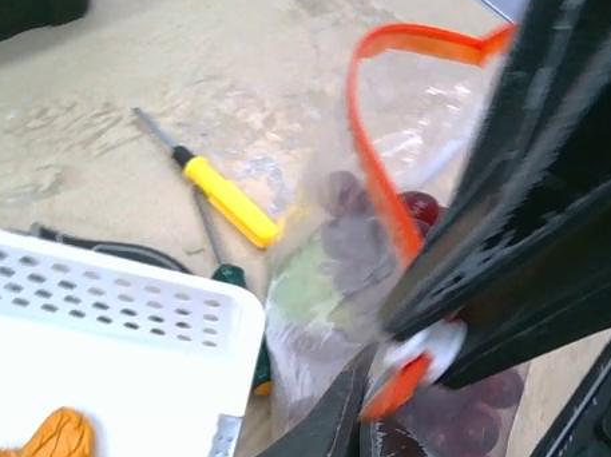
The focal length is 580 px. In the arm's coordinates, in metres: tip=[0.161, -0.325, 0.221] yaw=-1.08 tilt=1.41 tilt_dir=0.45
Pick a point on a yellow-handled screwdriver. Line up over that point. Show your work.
Yellow-handled screwdriver: pixel (229, 201)
Spot straight below the gripper: (364, 386)
Gap right in the picture ≈ -0.062 m
Gap up in the picture ≈ 0.204 m
Picture right, in the arm's axes = (cos(yaw), sin(yaw)) = (cos(-1.08), sin(-1.08)) = (0.471, -0.882)
Picture up, in the arm's axes = (-sin(yaw), cos(yaw)) = (0.882, 0.471)
Move = gap right × picture right + gap up × picture up = -0.062 × (0.471, -0.882) + 0.204 × (0.882, 0.471) = (0.151, 0.151) m
Target = tip + move = (0.161, -0.325) + (0.151, 0.151) = (0.312, -0.174) m
Distance to move = √(0.151² + 0.151²) = 0.214 m
Already lined up (within 0.02 m)? 0.214 ≥ 0.02, so no
